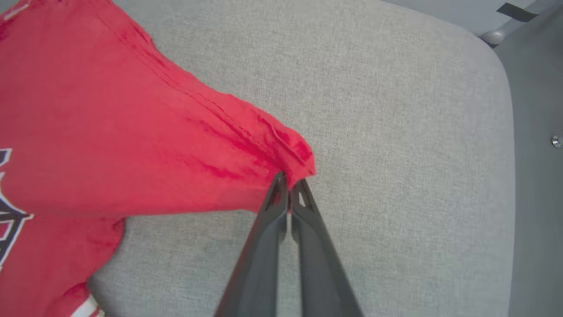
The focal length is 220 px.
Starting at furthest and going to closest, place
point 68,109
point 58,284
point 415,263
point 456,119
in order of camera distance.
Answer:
point 456,119, point 415,263, point 68,109, point 58,284

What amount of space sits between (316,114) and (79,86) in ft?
0.678

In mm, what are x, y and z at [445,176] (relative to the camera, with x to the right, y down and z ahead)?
(165, 19, 210)

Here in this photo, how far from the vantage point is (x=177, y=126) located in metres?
0.177

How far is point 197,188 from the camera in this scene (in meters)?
0.171

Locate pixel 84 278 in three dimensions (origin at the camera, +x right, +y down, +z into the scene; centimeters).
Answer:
(-14.6, 9.1, 15.5)

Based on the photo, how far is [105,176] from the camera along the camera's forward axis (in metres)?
0.165

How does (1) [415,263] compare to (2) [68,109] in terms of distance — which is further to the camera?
(1) [415,263]

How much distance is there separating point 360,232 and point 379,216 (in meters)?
0.023

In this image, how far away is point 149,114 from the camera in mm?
177

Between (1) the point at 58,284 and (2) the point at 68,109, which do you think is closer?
(1) the point at 58,284

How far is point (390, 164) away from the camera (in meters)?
0.203

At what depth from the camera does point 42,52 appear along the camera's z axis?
180mm

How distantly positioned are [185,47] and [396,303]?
11.99 inches

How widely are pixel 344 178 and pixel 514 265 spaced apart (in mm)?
208

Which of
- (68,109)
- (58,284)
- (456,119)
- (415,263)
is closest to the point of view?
(58,284)

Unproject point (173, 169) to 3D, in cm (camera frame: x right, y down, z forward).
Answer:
(-8.5, 1.0, 17.1)

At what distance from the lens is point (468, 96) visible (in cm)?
23.4

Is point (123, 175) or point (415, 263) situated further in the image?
point (415, 263)

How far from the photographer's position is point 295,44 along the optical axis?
219mm

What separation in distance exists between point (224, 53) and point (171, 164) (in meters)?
0.118

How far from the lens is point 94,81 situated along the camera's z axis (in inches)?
7.03

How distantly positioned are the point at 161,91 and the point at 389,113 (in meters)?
0.212
